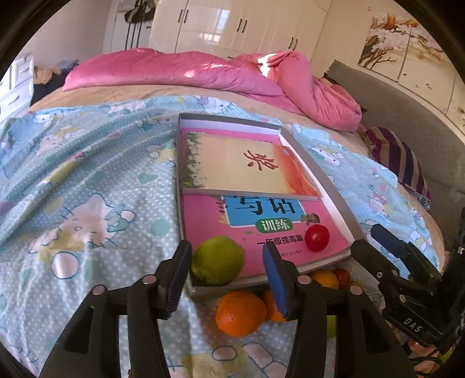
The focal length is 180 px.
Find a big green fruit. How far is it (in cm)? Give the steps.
Location: (218, 259)
Endpoints: (197, 247), (238, 274)
Size in the image = √((238 − 197)² + (274 − 247)²) = 49 px
Physical size ≈ 3.6 cm
Distance = focal length × physical size / size in the image = 180 × 3.6 / 49 = 13.2 cm
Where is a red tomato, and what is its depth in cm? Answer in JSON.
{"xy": [317, 235], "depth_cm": 17.9}
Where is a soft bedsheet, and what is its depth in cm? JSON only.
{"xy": [87, 206], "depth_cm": 16.1}
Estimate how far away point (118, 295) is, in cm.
6.0
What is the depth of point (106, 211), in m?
0.168
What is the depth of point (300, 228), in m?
0.212
